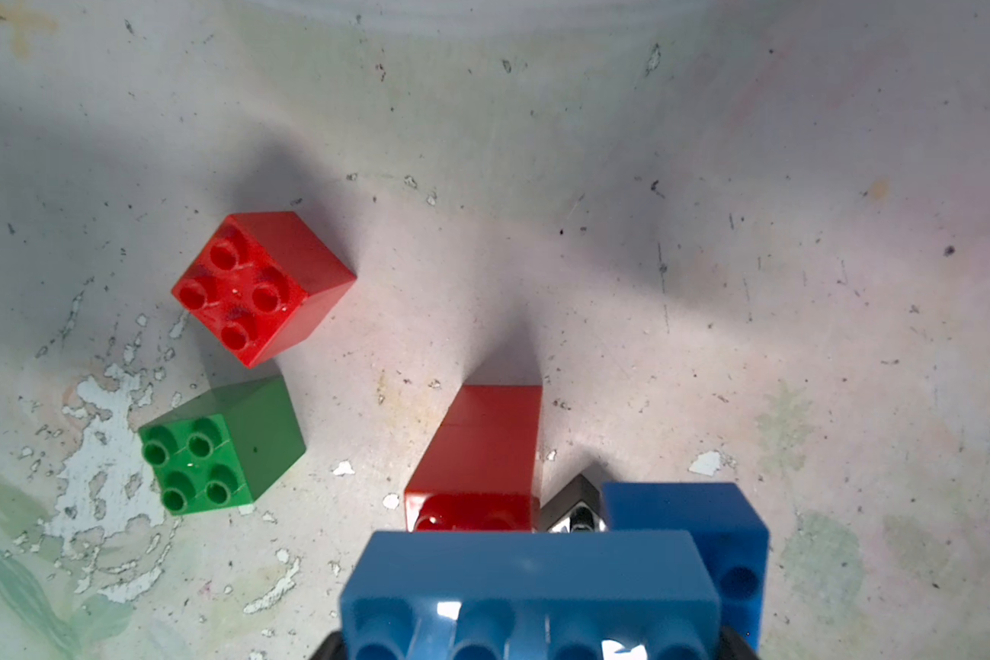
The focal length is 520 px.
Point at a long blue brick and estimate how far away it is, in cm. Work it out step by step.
Pixel: (498, 629)
Opposite edges: (348, 651), (715, 651)
Span in the image = 715 − 348 = 367 px
Real span ≈ 5.6 cm
Depth = focal length × real span / span in the image = 520 × 5.6 / 367 = 7.9 cm
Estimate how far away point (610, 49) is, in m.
0.17
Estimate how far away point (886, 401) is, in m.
0.19
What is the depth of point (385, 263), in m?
0.20
